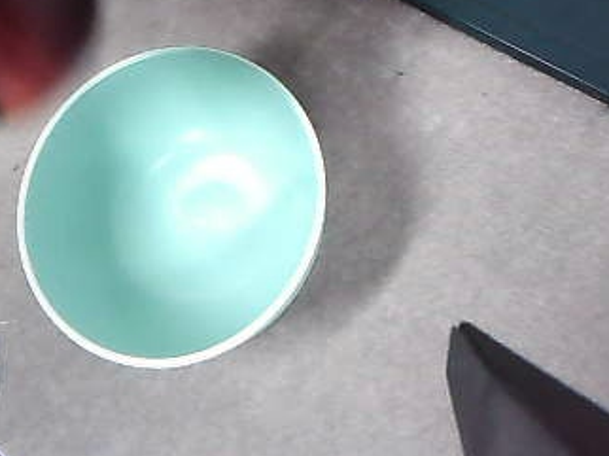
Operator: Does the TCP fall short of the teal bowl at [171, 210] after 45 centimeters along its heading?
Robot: No
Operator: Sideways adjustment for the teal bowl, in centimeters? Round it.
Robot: 2 centimeters left
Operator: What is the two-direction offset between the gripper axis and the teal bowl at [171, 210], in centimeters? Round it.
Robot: 2 centimeters left; 9 centimeters down
